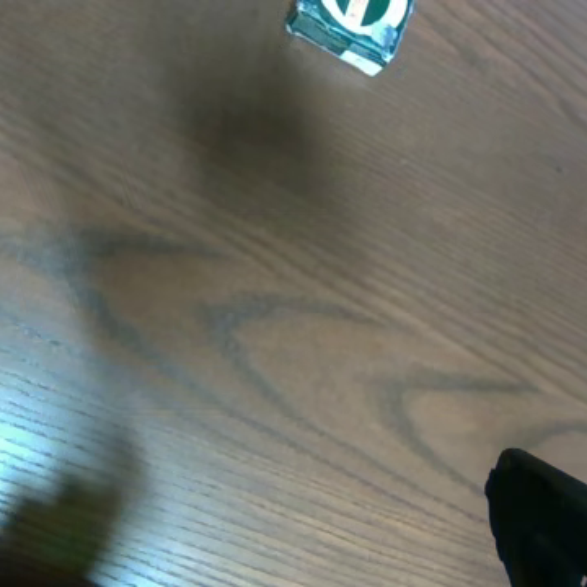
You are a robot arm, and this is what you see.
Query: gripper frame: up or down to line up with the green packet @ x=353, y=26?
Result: up
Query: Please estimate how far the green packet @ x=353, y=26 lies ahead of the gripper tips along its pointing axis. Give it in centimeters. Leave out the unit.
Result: 25.5
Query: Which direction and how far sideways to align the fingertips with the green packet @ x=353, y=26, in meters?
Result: right by 0.069
